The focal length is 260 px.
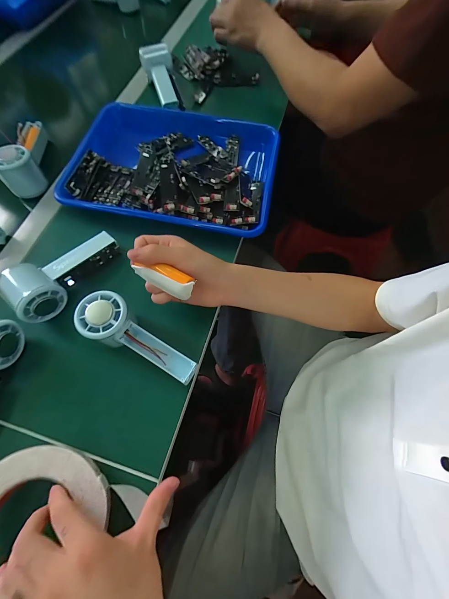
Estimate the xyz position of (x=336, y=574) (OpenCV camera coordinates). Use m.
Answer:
(0.132, 0.324, 0.306)

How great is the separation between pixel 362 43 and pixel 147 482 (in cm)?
97.9

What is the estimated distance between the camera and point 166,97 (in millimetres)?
507

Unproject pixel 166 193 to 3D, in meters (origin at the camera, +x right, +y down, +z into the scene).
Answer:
(-0.089, -0.162, 0.395)

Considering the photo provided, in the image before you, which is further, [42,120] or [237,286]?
[42,120]

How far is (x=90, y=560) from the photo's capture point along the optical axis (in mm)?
194

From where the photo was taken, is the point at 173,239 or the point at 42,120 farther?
the point at 42,120

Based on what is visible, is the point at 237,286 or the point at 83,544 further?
the point at 237,286

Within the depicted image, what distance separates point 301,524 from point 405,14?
0.68m

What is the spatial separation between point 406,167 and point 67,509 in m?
0.78

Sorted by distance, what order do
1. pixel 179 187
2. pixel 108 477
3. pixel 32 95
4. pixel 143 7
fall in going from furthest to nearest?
pixel 32 95
pixel 143 7
pixel 179 187
pixel 108 477

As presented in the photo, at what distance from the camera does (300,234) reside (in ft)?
2.71

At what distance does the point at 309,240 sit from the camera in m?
0.84

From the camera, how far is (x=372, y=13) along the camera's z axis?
1.814 ft

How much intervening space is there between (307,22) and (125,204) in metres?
0.63

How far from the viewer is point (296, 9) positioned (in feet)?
1.92

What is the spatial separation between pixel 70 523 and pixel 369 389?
1.179ft

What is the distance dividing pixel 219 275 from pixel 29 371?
10.68 inches

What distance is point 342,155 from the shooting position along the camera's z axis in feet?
1.80

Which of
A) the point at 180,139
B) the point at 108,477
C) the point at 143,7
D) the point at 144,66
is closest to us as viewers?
the point at 108,477

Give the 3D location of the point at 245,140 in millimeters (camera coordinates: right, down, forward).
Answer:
(39, -297, 484)

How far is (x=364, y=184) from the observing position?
0.62 metres

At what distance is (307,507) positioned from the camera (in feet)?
1.21
